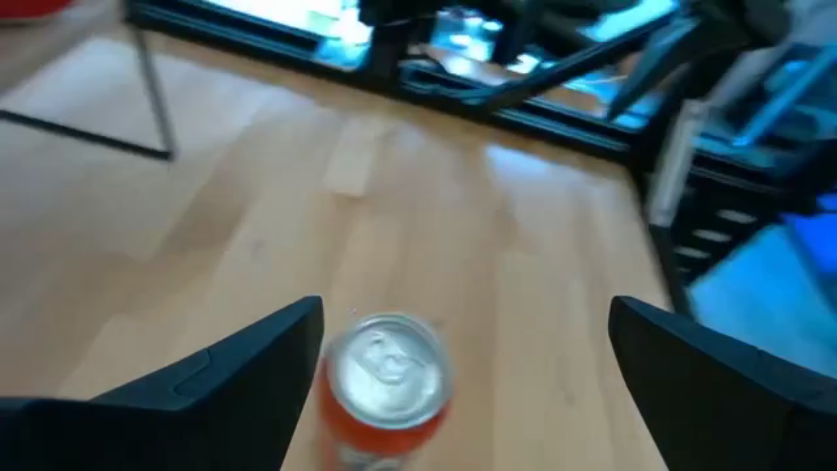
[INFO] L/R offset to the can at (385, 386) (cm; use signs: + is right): -2.7
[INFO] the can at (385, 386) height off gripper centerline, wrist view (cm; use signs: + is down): +7.0
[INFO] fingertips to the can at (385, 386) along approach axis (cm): 5.8
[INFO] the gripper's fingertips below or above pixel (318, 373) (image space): above
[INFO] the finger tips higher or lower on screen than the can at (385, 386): higher
